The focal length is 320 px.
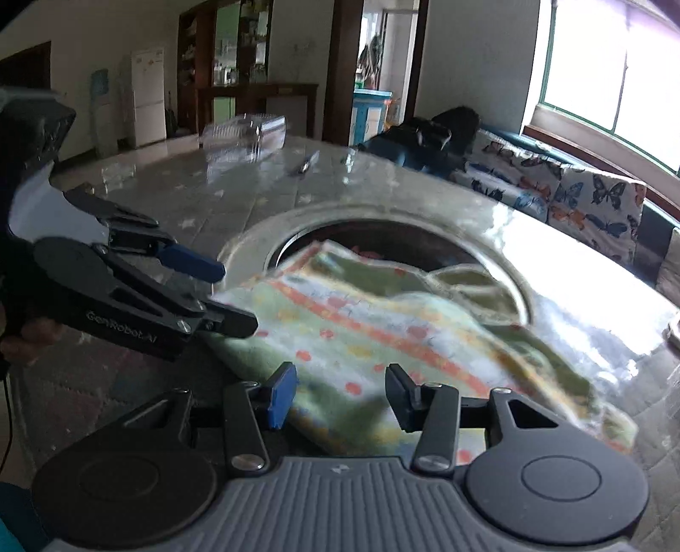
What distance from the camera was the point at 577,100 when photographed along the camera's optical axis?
5.348 ft

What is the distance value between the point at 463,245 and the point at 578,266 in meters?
0.197

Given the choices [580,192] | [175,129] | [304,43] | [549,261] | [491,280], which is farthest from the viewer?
[175,129]

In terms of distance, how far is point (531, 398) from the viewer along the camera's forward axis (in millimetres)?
173

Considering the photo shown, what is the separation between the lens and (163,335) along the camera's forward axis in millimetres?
126

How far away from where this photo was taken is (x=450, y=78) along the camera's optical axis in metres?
1.674

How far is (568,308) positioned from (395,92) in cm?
449.9

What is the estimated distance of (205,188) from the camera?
1.429ft

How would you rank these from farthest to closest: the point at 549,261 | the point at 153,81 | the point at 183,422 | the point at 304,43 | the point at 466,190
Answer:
1. the point at 153,81
2. the point at 304,43
3. the point at 466,190
4. the point at 549,261
5. the point at 183,422

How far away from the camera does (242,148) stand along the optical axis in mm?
523

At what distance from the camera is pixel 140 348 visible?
12.3 centimetres

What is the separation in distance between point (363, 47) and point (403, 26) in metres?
0.852

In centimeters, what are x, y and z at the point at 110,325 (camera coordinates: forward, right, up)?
(10.9, -9.9, -1.4)

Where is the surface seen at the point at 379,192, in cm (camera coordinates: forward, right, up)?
(46.7, 5.9, 15.6)

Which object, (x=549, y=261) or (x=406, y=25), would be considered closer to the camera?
(x=549, y=261)

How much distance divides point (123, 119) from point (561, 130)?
492.7 cm

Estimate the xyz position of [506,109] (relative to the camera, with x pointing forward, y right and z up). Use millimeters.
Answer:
(1563, 1059, 1177)

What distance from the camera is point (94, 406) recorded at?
15.2cm

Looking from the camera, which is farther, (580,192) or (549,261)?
(580,192)

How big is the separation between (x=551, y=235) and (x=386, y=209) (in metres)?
0.289

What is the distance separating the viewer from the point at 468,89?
1.641m

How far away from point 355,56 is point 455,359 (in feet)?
9.426

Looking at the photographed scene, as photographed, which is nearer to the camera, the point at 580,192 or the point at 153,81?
the point at 580,192
